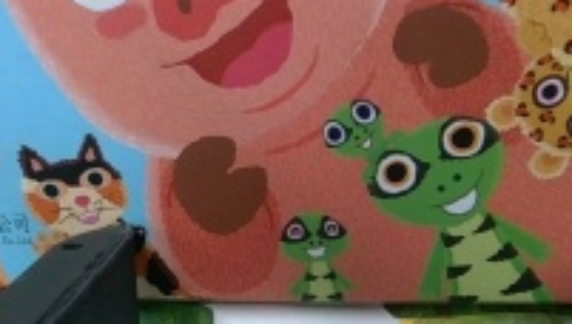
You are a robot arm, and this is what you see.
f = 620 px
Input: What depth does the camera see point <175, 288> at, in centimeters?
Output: 9.8
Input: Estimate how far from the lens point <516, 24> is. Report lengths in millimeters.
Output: 87
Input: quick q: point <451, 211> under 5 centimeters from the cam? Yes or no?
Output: no
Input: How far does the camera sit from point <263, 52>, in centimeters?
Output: 9.0
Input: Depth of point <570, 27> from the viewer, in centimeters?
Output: 8.7
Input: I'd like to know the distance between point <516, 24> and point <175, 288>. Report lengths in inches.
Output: 2.5
